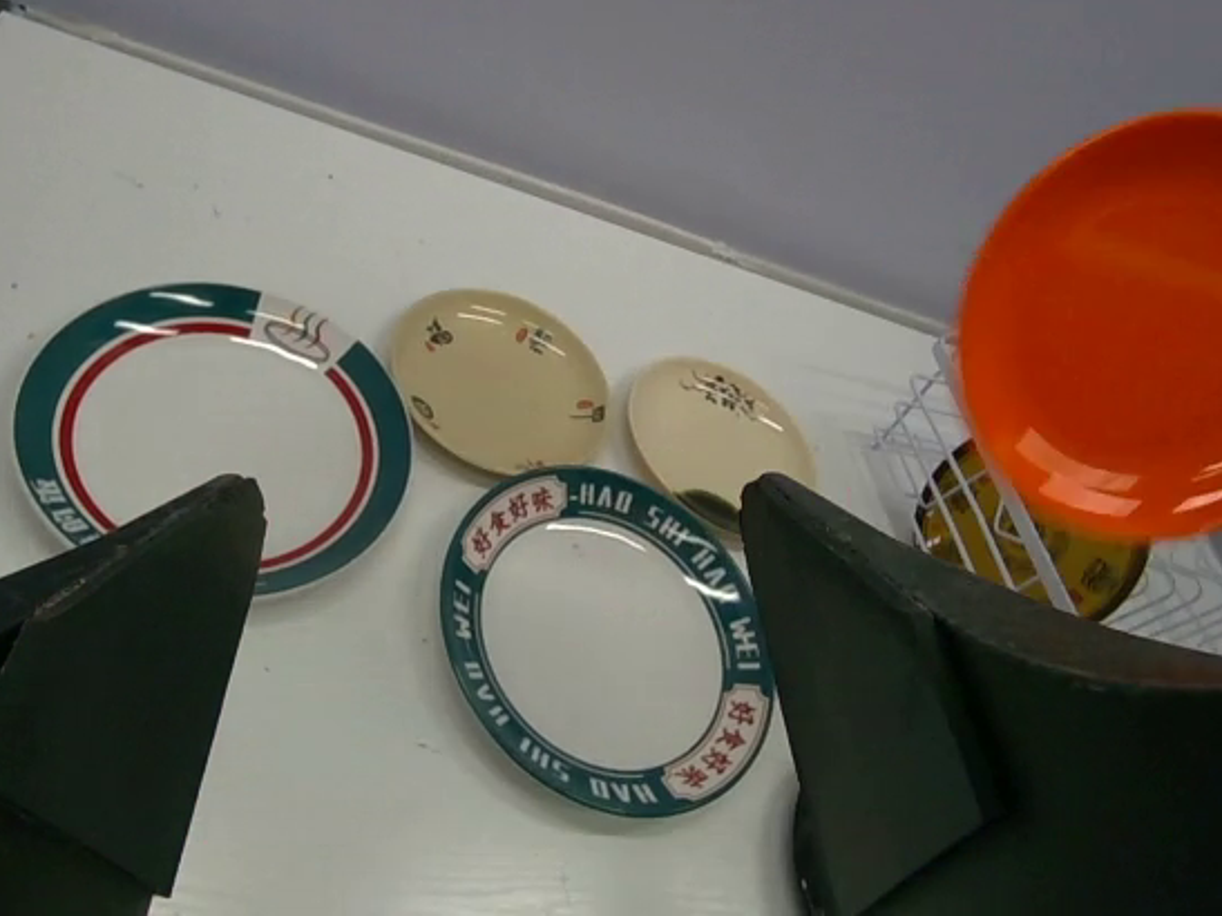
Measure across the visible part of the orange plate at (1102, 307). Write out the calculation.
True span ≈ 13.6 cm
Opposite edges: (1101, 135), (1101, 532)
Span in pixels = 532 - 135 = 397 px
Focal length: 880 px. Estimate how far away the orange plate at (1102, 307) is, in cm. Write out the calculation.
Depth = focal length × true span / span in pixels = 880 × 13.6 / 397 = 30.1 cm
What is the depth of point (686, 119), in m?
0.701
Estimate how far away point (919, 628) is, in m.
0.084
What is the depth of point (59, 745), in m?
0.087
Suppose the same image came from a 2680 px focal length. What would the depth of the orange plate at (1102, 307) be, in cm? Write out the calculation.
Depth = focal length × true span / span in pixels = 2680 × 13.6 / 397 = 91.8 cm
